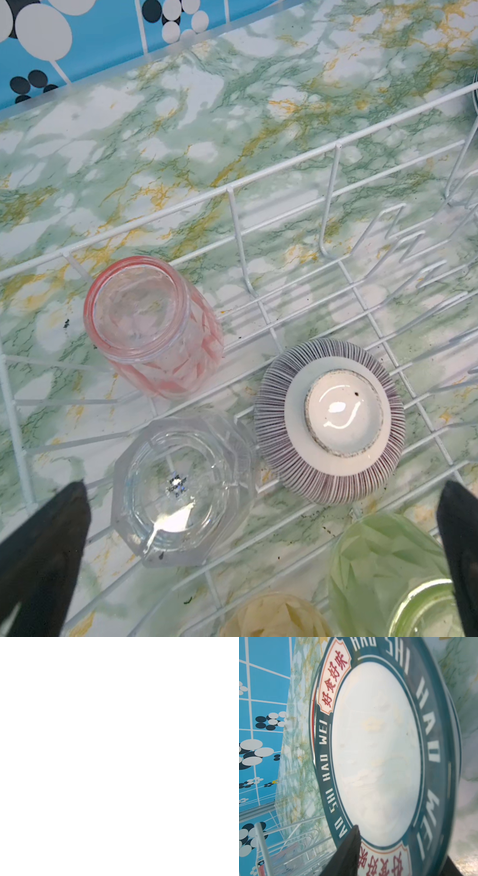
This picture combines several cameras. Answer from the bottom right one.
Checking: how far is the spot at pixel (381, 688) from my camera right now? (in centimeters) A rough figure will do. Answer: Approx. 12 cm.
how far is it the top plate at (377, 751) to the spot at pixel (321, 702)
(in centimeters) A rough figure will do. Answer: Approx. 10 cm.
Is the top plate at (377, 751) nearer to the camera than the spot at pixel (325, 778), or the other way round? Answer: The top plate at (377, 751).
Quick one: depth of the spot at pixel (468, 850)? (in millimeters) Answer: Approx. 107 mm.
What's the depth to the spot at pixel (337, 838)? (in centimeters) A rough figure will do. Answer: Approx. 18 cm.
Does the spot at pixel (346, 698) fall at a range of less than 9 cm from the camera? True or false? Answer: False.
